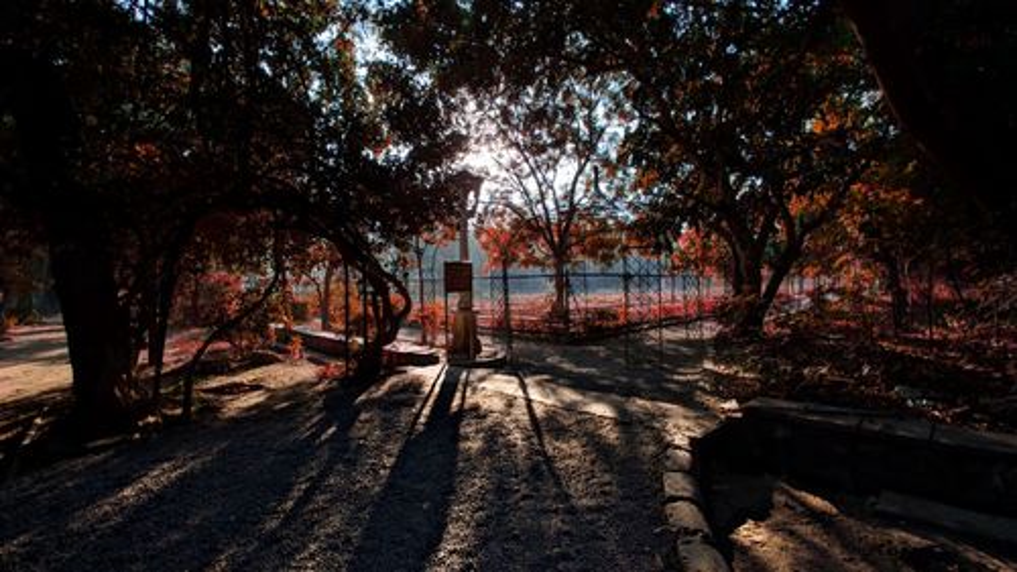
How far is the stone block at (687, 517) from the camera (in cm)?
346.9
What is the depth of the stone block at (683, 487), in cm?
394.5
